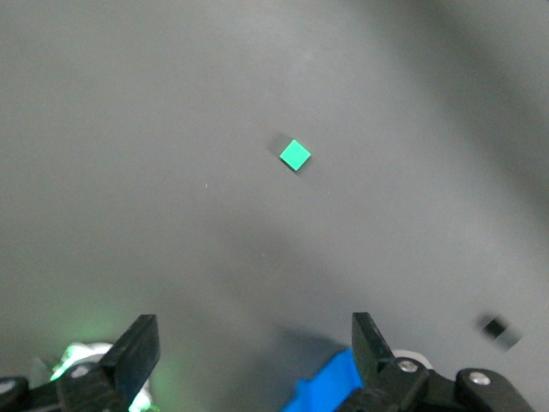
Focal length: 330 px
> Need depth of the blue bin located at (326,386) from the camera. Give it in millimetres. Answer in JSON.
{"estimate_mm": 591}
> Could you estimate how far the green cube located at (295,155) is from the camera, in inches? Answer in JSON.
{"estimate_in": 20.6}
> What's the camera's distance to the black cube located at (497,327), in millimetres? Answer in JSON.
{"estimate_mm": 607}
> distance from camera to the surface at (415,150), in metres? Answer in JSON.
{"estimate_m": 0.541}
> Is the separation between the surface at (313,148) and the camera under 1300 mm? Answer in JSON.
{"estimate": true}
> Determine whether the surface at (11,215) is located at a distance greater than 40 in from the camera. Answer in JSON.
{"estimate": false}
